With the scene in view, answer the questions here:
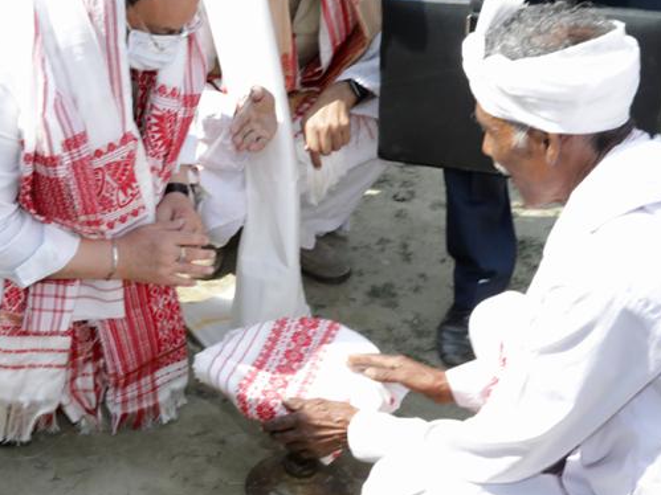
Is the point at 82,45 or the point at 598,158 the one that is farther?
the point at 82,45

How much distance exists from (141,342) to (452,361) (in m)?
0.87

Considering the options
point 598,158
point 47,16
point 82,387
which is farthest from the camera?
point 82,387

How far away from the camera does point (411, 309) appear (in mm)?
3624

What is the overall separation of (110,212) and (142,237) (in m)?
0.11

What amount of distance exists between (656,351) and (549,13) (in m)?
0.60

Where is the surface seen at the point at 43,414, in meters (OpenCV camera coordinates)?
(-0.70, 0.41, 2.98)

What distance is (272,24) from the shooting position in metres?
3.20

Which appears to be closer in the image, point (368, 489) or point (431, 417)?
point (368, 489)

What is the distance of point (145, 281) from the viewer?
2.86 m

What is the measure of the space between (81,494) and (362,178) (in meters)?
1.28

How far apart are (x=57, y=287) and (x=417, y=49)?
3.46 feet

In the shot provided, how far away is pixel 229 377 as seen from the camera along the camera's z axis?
9.15ft

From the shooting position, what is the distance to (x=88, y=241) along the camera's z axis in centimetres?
278

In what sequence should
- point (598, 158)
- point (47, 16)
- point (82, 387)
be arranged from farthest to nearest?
1. point (82, 387)
2. point (47, 16)
3. point (598, 158)

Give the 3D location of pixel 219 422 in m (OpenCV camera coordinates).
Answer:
(-0.28, 0.45, 3.14)

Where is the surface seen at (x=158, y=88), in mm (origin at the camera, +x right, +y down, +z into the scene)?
(-400, -371, 2842)

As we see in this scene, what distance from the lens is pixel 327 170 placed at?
3483 millimetres

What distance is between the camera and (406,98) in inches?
123

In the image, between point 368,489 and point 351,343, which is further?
point 351,343

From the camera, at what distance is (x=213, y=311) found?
348 cm

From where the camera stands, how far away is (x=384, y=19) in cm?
309

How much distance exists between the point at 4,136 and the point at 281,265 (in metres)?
0.88
